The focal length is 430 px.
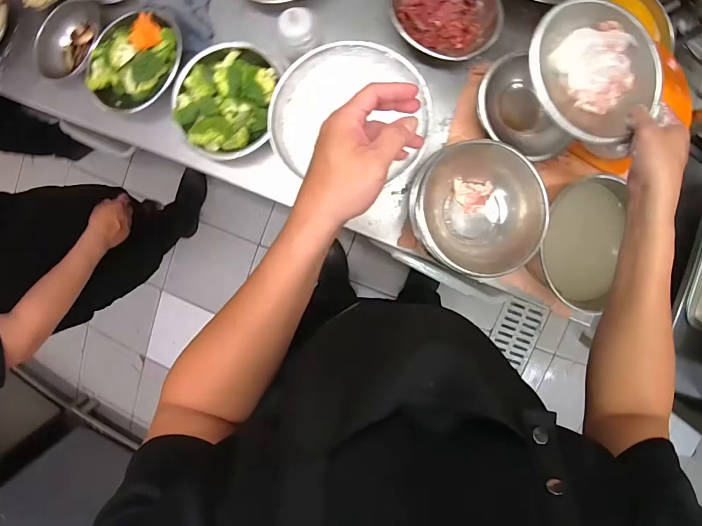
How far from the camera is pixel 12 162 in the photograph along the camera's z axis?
1614 mm

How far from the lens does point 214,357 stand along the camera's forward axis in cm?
37.3

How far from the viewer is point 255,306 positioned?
361mm

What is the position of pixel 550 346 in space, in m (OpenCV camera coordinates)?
(0.874, 0.375, 1.721)

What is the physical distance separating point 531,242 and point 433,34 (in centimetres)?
34.8

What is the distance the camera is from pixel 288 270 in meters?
0.349

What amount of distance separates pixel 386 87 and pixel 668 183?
29.1cm

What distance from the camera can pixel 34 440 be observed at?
123.6 centimetres

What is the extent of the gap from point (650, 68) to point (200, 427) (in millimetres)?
579

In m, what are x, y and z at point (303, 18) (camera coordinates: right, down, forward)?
(-0.056, -0.284, 0.441)

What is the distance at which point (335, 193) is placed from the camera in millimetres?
331

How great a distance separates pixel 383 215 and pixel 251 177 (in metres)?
0.216

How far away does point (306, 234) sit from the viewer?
34.1cm

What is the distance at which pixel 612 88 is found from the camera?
0.396 meters

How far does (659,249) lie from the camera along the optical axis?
34.9 cm

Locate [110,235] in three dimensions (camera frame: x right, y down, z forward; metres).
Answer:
(-0.449, -0.046, 0.712)
